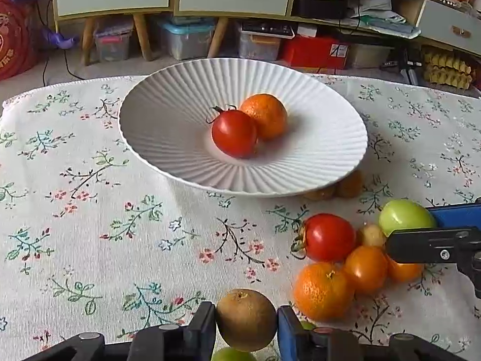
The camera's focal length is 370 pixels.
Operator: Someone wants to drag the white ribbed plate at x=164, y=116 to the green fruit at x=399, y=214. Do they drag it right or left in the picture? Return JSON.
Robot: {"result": "right"}
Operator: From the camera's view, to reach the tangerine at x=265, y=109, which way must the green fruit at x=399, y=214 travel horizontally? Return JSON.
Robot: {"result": "left"}
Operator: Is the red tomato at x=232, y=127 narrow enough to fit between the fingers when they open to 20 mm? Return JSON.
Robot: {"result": false}
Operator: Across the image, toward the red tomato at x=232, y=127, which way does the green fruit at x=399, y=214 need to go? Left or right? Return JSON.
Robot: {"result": "left"}
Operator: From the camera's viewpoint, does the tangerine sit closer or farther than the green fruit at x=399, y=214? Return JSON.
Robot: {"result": "farther"}
